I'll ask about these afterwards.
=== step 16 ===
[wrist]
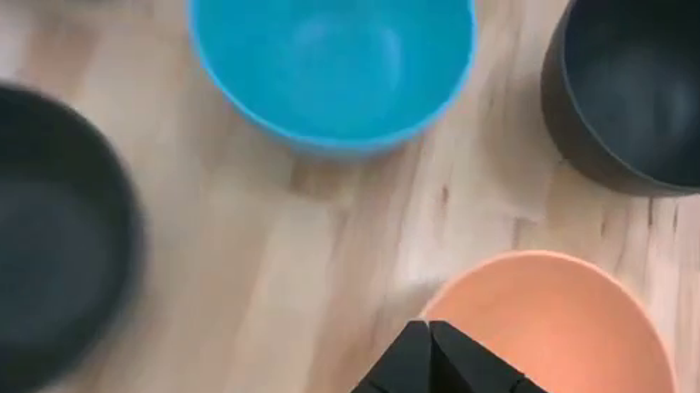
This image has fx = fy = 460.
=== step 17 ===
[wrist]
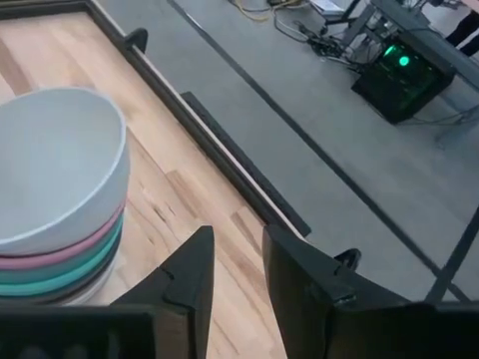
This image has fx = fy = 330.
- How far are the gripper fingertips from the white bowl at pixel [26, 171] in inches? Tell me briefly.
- Close to 9.6 inches.
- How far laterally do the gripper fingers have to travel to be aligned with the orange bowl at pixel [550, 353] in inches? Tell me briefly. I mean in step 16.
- Close to 3.7 inches right.
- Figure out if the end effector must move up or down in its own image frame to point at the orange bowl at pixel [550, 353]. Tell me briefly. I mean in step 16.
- Shift down, then it points at the orange bowl at pixel [550, 353].
